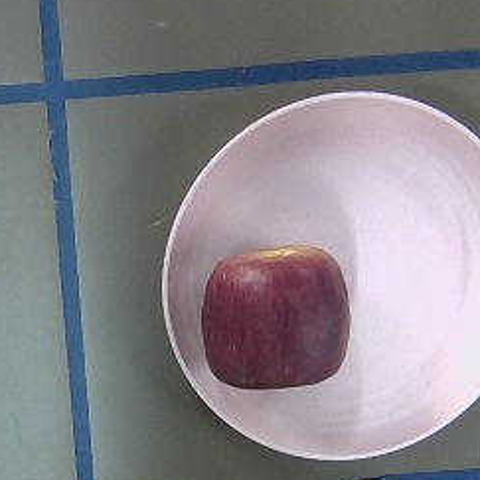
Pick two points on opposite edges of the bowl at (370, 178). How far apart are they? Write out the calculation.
Physical size ≈ 19.5 cm
Edges: (346, 93), (346, 459)
Apparent size = 459 - 93 = 366 px
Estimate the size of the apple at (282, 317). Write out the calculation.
Physical size ≈ 7.2 cm
Edges: (202, 317), (348, 317)
Apparent size = 348 - 202 = 146 px
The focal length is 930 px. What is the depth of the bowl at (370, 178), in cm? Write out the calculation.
Depth = focal length × physical size / apparent size = 930 × 19.5 / 366 = 49.5 cm
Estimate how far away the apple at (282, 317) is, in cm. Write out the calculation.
Depth = focal length × physical size / apparent size = 930 × 7.2 / 146 = 45.9 cm
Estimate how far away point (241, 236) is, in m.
0.50
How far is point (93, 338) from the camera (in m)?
0.52
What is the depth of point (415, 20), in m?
0.48
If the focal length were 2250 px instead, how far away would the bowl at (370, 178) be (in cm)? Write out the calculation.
Depth = focal length × physical size / apparent size = 2250 × 19.5 / 366 = 119.9 cm
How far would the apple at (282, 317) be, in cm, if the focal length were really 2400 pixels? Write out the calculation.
Depth = focal length × physical size / apparent size = 2400 × 7.2 / 146 = 118.4 cm
